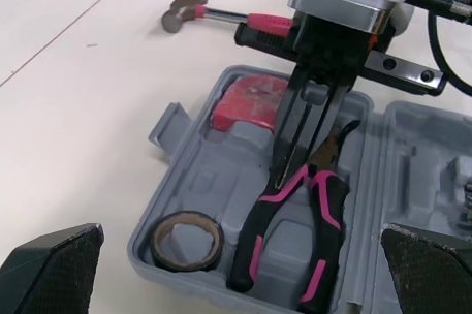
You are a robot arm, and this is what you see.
1. Is the breadth of the tape roll smaller than 2 centimeters? Reply YES or NO.
NO.
